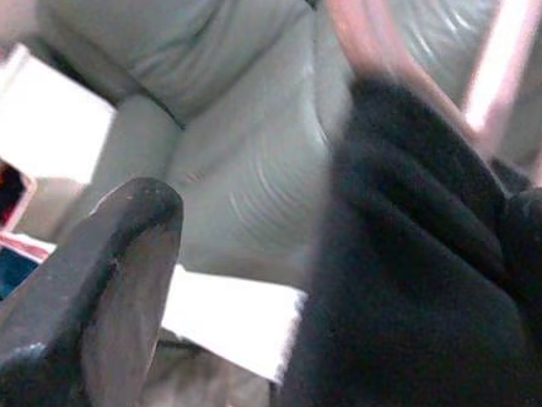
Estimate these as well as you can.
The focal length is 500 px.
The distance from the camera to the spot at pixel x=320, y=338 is 8 centimeters.
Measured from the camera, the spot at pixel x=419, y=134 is 9 centimeters away.
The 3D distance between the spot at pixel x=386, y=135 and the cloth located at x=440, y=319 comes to 3 centimeters.
